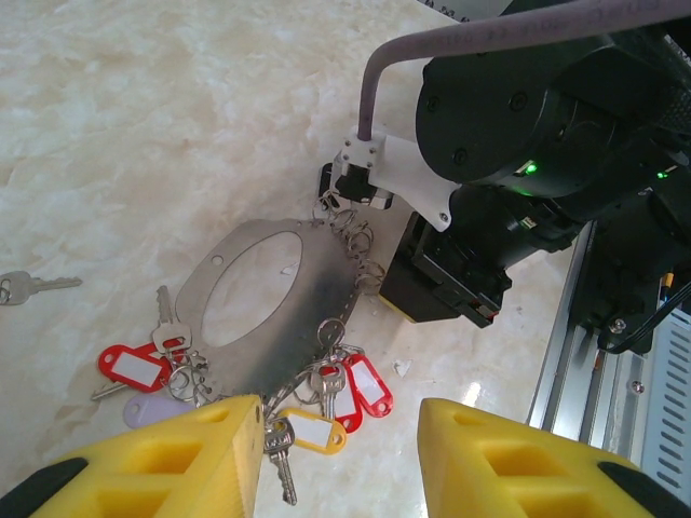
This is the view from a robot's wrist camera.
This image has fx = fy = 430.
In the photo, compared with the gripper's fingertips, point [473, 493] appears lower.
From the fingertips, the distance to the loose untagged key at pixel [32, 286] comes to 0.298 m.
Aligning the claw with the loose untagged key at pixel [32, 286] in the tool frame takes 0.219 m left and 0.074 m down.
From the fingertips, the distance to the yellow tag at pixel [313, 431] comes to 0.208 m.
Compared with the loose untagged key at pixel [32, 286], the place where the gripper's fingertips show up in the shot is lower.
